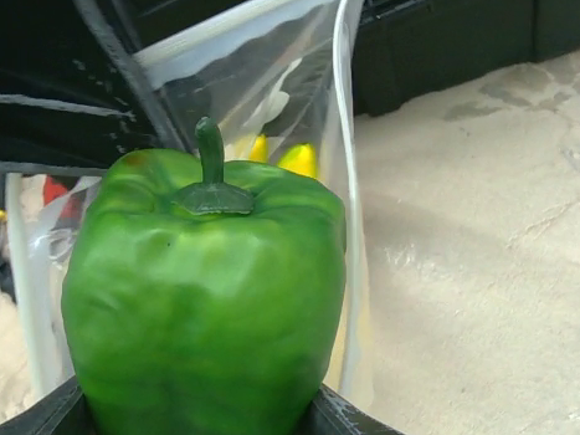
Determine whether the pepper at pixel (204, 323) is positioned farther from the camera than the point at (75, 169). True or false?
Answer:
false
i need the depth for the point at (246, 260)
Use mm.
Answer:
Roughly 100 millimetres.
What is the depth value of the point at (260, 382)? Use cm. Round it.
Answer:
The point at (260, 382) sits about 10 centimetres away.
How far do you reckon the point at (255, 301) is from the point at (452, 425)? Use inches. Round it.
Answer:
Best guess: 9 inches.
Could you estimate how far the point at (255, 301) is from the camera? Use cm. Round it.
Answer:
The camera is 10 centimetres from the point at (255, 301).
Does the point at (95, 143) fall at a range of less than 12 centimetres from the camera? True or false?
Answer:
false
